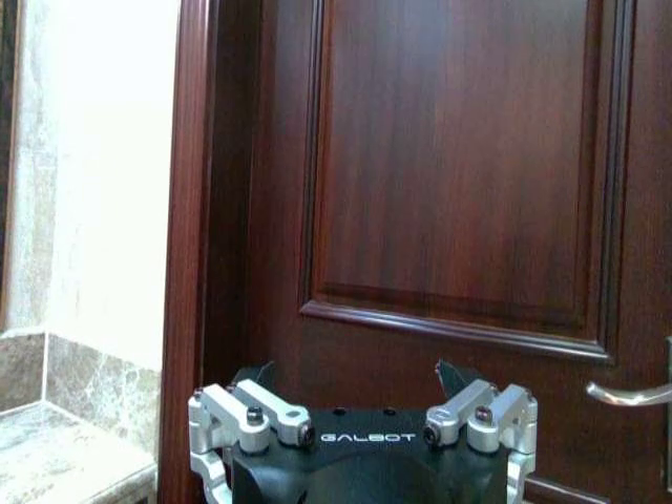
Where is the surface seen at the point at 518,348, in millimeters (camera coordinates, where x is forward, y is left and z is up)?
(435, -230, -87)

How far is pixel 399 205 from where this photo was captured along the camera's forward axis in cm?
50.4

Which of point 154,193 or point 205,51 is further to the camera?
point 154,193

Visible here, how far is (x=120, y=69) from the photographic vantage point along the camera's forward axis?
27.10 inches

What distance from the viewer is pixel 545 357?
0.423 metres

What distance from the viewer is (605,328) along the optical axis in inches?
15.60

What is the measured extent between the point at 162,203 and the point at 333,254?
32.3 centimetres

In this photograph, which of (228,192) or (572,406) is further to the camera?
(228,192)

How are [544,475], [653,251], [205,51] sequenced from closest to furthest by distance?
[653,251] < [544,475] < [205,51]

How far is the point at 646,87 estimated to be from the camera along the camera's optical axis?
381 mm

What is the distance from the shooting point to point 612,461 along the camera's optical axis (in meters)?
0.391

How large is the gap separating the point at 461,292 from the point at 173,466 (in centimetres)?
48.0

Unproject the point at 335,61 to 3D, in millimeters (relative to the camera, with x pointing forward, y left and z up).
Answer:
(552, 5, 239)

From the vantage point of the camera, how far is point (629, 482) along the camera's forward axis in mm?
384

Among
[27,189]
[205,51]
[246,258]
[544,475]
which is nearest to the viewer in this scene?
[544,475]

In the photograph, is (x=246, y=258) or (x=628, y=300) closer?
(x=628, y=300)

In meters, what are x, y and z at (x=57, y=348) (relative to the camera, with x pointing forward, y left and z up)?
(0.688, 0.573, -0.138)

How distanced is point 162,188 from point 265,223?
0.644 ft

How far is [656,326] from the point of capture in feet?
1.230

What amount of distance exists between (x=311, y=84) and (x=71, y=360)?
0.610 metres

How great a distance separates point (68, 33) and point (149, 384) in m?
0.629

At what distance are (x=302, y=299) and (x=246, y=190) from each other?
179 mm

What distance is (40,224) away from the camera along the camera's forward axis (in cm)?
70.3
